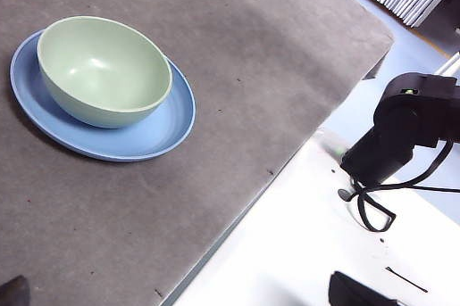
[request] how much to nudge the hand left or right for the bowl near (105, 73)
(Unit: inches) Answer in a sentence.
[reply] The left-right offset of the bowl near (105, 73) with respect to the end effector is 3.5 in to the left.
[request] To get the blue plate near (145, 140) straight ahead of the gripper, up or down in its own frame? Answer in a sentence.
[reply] For pointing at the blue plate near (145, 140), the required vertical shift in the tool frame is down.
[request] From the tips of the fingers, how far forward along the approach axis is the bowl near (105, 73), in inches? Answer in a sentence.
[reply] To be level with the bowl near (105, 73), the gripper must still advance 15.1 in.
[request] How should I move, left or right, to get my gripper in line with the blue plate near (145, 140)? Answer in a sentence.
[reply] Measured against the claw, the blue plate near (145, 140) lies left.
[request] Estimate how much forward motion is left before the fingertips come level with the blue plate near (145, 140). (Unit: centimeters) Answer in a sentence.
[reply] Depth-wise, along the approach, the blue plate near (145, 140) lies in front of the fingers by 33.4 cm.
